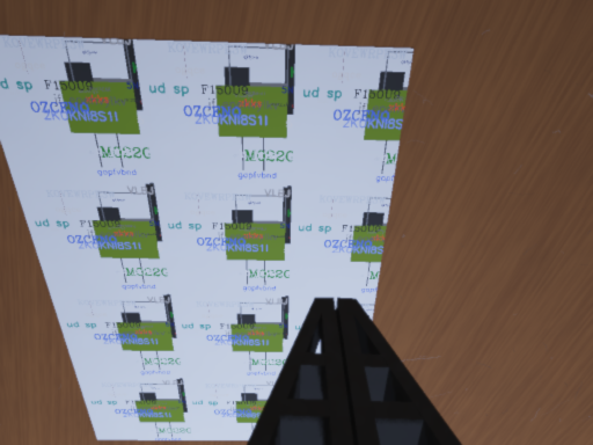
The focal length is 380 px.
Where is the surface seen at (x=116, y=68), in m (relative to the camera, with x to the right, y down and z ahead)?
(-0.087, -0.075, 0.186)

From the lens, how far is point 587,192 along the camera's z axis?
22.0 cm

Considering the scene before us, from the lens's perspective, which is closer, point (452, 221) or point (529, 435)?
point (452, 221)

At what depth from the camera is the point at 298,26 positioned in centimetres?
17.9

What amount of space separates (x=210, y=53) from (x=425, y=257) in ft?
0.553

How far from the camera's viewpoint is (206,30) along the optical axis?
0.179m

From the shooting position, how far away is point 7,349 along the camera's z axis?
267mm

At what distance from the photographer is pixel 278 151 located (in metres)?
0.206

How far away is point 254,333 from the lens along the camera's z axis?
0.264 meters

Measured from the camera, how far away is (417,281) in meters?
0.246

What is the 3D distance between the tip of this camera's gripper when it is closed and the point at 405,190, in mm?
137

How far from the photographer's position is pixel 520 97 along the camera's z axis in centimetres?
19.6

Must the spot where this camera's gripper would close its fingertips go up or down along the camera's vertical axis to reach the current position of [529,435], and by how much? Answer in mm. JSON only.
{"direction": "down", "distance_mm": 155}

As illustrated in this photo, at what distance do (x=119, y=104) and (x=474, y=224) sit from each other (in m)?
0.207

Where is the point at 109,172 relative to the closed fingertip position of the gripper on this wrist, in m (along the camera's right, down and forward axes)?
(-0.112, -0.050, 0.112)

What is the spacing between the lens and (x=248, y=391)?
11.39 inches

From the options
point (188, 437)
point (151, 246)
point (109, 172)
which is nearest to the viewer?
point (109, 172)

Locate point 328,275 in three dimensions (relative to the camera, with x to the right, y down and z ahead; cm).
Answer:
(2.0, 3.3, 24.3)

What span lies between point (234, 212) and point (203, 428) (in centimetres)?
19.5

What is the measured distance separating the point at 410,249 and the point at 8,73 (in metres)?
0.233

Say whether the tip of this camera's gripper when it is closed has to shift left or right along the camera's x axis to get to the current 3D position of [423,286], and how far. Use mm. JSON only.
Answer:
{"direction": "right", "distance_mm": 73}

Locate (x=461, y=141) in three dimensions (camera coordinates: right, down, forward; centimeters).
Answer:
(8.8, -4.3, 20.5)

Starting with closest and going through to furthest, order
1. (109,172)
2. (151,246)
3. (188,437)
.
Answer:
(109,172) < (151,246) < (188,437)

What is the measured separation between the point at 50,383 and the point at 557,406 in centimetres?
39.0

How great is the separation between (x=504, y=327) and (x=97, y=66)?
293mm

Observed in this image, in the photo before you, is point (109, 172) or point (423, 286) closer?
point (109, 172)

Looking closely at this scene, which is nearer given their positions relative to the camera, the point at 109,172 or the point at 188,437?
the point at 109,172
